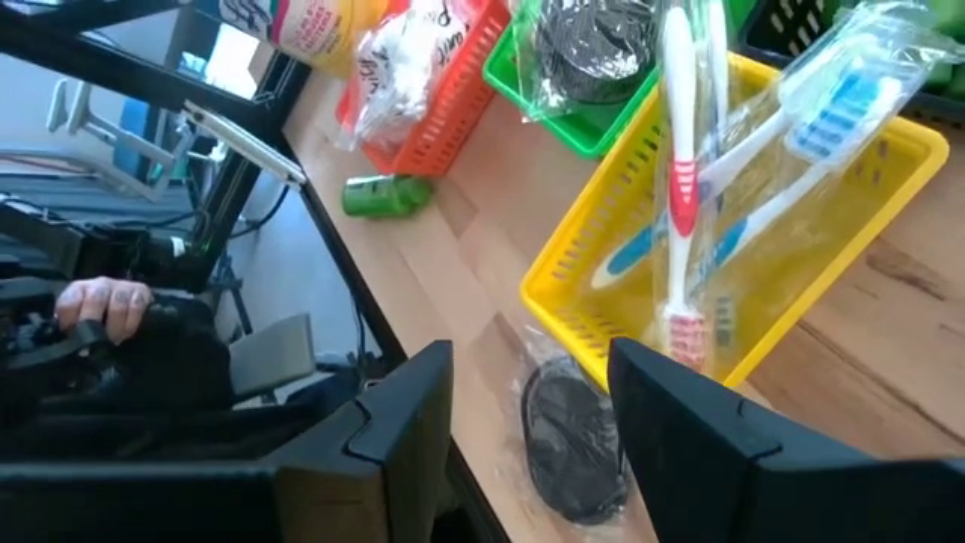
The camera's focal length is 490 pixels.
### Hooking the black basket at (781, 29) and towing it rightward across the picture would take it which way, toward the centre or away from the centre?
away from the centre

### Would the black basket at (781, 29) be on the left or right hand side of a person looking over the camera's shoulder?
right

